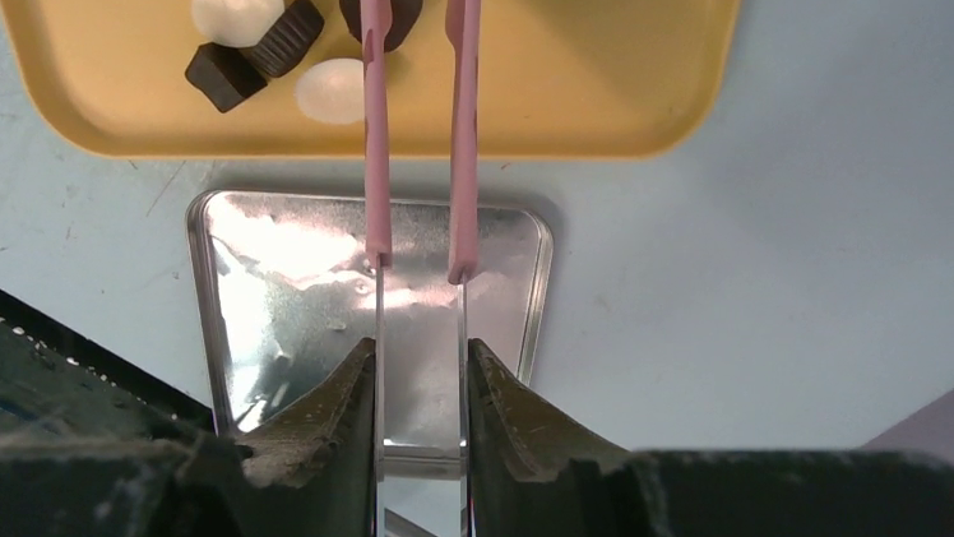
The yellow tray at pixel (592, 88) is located 17 centimeters from the end effector's fingertips.
